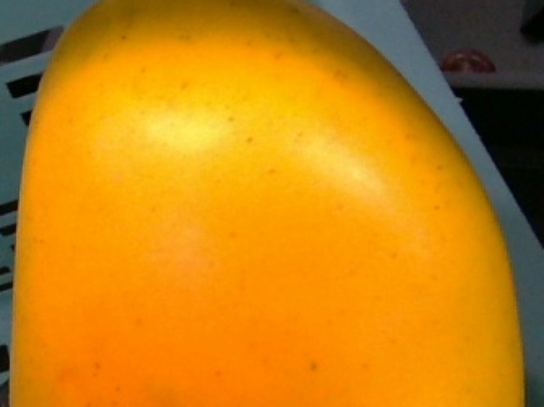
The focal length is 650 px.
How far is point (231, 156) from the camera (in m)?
0.064
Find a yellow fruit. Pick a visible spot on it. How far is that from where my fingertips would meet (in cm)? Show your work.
Where the fingertips would meet: at (231, 398), depth ≈ 10.0 cm
Yellow fruit: at (268, 373), depth ≈ 6.3 cm
Forward = object depth - fingertip depth = 6.3 - 10.0 = -3.7 cm
Right of the fingertips ≈ 0.1 cm
Down from the fingertips ≈ -1.1 cm
Total distance = sqrt(forward^2 + right^2 + down^2) = sqrt((-3.7)^2 + 0.1^2 + (-1.1)^2) = 3.9 cm
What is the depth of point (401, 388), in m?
0.063
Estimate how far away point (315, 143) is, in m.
0.064
